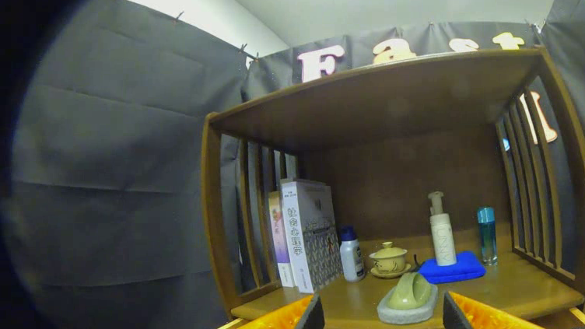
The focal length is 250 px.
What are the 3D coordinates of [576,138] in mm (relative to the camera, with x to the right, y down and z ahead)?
(319, -51, 156)

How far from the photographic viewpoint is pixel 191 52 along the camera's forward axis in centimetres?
119.1

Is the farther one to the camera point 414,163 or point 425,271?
point 414,163

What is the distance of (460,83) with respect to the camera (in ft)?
1.064

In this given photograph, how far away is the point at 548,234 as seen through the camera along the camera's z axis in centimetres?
24.3

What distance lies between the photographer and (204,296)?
873 millimetres

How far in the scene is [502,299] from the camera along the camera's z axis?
0.213 meters

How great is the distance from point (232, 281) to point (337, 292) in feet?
0.660

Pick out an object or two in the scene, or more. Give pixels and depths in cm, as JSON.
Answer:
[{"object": "folded blue cloth", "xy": [453, 267], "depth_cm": 37.2}, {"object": "slim blue bottle", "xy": [487, 234], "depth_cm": 38.1}, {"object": "scrub brush", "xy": [409, 298], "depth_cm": 25.3}, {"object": "saucer", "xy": [390, 274], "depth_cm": 44.0}, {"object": "blue cap", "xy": [348, 235], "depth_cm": 50.6}, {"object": "countertop", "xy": [523, 286], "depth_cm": 21.9}]

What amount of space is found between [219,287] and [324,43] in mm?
1598

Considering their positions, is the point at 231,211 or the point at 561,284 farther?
the point at 231,211

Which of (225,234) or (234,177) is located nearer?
(225,234)

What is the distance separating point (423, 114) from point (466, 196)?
0.851ft

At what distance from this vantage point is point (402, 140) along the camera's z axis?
1.994 ft

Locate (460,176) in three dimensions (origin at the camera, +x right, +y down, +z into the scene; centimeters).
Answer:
(39.8, 2.8, 51.7)

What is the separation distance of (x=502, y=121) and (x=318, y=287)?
2.015ft

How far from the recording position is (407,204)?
569 millimetres

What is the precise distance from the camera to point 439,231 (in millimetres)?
445
